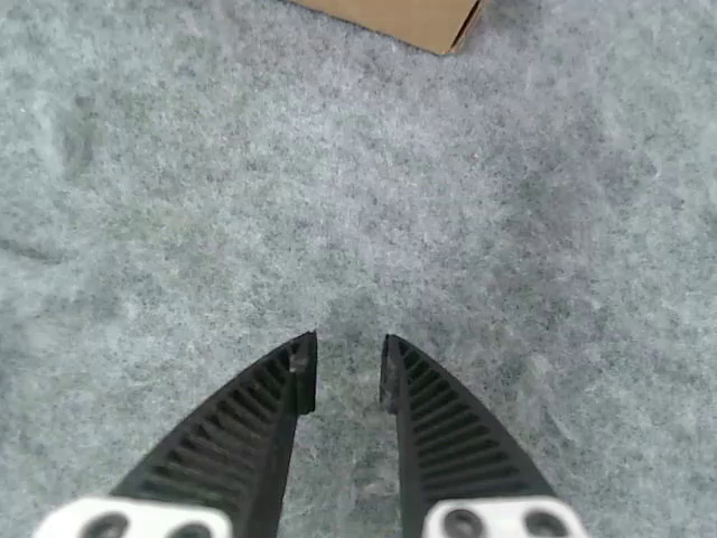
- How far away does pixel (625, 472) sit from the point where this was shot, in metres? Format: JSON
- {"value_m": 0.154}
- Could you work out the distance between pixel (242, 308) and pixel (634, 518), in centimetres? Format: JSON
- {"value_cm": 13.3}
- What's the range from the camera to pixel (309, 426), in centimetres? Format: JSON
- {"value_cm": 14.2}
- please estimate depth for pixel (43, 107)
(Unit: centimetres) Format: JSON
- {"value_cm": 14.3}
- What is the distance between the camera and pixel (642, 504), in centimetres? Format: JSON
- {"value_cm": 15.3}
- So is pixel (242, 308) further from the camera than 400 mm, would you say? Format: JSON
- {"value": false}
